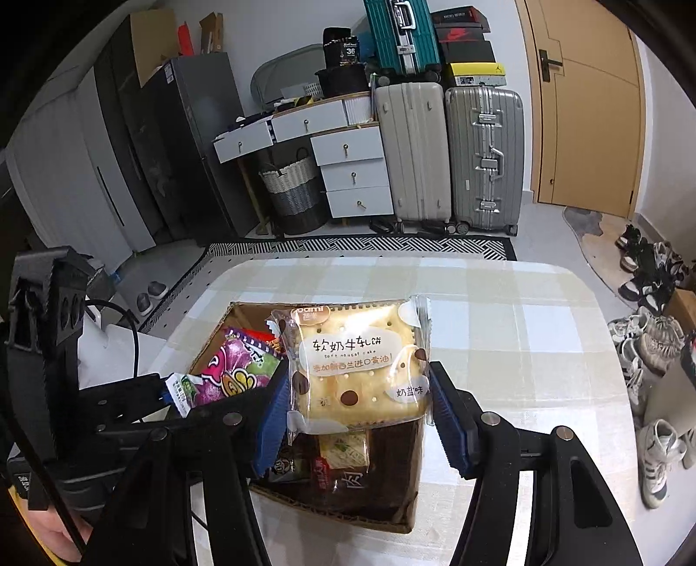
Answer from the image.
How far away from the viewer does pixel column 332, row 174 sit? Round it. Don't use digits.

One hundred forty-three centimetres

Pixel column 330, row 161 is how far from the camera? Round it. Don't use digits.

One hundred thirty-six centimetres

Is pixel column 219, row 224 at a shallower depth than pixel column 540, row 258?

Nope

